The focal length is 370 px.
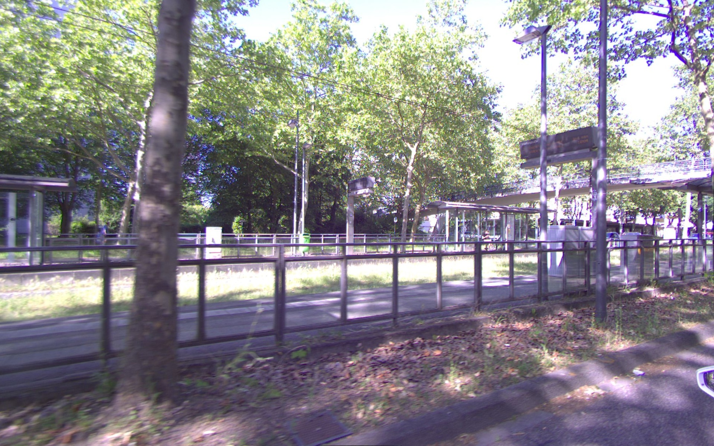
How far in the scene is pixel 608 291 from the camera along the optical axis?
21.5ft

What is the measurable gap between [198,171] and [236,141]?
13.1 ft

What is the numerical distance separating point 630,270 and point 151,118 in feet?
29.8

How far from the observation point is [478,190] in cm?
3884

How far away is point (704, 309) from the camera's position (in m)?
6.18

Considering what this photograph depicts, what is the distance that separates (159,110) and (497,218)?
75.9 feet

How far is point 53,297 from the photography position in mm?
6795

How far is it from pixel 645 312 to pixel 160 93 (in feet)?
20.3

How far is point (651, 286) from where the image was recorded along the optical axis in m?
7.64

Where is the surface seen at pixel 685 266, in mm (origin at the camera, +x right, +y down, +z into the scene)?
(8051, 968, 9046)

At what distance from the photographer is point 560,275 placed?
243 inches

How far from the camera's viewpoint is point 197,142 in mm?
31764

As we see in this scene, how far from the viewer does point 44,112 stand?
56.0 ft

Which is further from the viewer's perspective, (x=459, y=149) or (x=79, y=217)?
(x=79, y=217)

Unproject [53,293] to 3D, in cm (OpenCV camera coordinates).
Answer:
(-586, 125, 701)

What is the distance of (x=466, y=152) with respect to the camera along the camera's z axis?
2967 centimetres

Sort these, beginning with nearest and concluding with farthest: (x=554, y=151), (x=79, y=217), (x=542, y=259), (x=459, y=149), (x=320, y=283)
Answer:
(x=542, y=259) → (x=554, y=151) → (x=320, y=283) → (x=459, y=149) → (x=79, y=217)

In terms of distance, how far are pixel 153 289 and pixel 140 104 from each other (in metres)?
6.20

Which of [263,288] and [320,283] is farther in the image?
[320,283]

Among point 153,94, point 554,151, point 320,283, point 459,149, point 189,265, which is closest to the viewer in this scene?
point 153,94

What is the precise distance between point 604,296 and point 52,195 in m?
46.0

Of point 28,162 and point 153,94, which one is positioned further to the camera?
point 28,162

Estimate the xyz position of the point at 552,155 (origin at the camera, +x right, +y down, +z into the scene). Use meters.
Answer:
(4.28, -1.51, 8.15)
